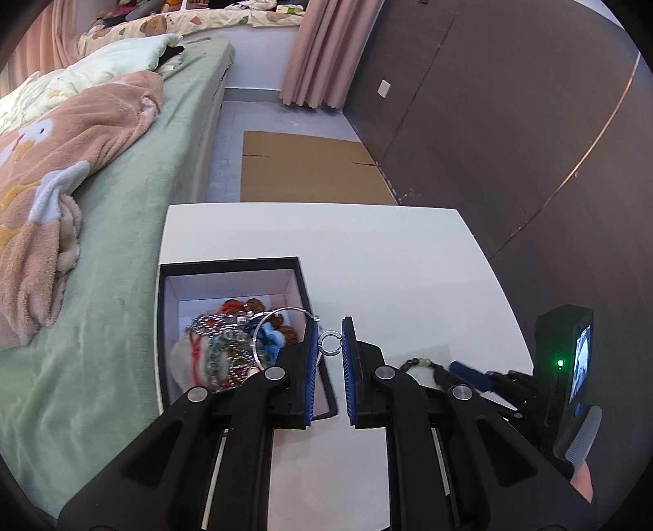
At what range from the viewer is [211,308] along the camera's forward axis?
19.8 centimetres

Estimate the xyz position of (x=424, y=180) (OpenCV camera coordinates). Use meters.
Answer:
(0.400, -0.346, 0.931)

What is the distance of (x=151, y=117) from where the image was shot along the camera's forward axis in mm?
317

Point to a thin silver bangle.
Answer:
(282, 315)

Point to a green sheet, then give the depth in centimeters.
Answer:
(122, 229), 21.4 centimeters

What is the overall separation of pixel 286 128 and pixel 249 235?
4.099 ft

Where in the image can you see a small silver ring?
(329,342)

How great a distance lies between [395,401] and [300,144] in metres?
1.315

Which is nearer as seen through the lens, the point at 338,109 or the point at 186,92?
the point at 186,92

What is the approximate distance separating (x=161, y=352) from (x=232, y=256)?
12.8 centimetres

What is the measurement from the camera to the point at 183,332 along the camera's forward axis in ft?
0.591

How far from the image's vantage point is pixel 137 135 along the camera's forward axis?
295 mm

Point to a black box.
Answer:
(228, 266)

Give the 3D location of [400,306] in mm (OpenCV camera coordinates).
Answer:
(80, 44, 261)

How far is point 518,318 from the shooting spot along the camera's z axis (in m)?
0.571

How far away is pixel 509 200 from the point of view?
58.4 cm

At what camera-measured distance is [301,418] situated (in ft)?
0.214

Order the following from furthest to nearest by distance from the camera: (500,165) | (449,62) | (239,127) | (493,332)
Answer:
(239,127)
(449,62)
(500,165)
(493,332)

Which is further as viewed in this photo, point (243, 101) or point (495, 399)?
point (243, 101)

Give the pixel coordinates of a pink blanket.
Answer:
[69, 135]

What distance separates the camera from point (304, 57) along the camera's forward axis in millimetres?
1068

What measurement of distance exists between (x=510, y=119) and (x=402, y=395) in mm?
848
